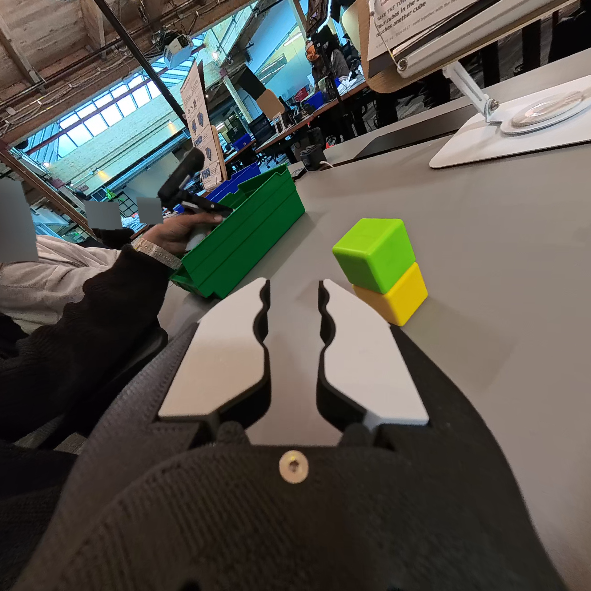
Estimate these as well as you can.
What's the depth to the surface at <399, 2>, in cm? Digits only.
27.2
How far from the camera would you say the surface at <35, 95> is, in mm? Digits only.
4229
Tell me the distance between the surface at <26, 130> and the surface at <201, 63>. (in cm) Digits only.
583.3
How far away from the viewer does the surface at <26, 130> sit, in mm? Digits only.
4345
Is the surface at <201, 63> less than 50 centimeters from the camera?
no
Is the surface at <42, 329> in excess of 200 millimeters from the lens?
yes
